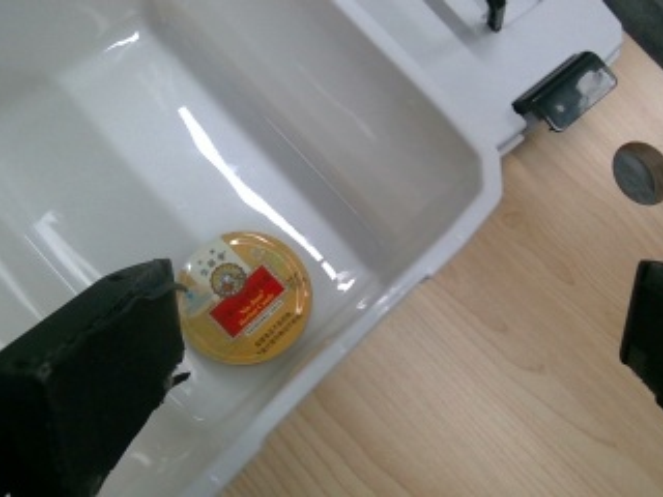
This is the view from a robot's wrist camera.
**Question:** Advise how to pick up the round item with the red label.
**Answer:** Grip it gently by opposite sides of its rim and lift it straight up, clear of the container walls.

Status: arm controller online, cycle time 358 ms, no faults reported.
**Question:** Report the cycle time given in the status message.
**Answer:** The cycle time is 358 ms.

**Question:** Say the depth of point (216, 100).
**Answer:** 11.3 in

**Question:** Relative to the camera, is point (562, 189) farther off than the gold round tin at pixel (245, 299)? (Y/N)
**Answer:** Y

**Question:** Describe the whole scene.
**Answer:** A shiny white plastic container sits on a light wood-grain surface, with a round gold tin bearing a red label inside it. Dark gripper fingers show at the left and right edges, and a dark latch-like piece is near the top right.

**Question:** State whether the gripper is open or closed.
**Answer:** It is open.

